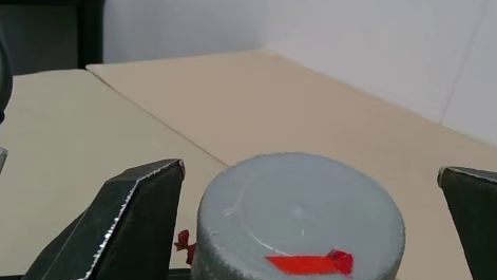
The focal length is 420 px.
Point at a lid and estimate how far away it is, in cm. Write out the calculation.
Pixel: (300, 224)
Endpoints: (198, 228), (403, 246)
Apparent size = sqrt((403 - 198)^2 + (246 - 228)^2) = 206 px
Real size ≈ 3.9 cm
Depth = focal length * real size / apparent size = 420 * 3.9 / 206 = 8.0 cm
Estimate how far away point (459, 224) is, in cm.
9.4
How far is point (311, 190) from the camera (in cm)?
8.7
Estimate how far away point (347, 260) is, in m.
0.073
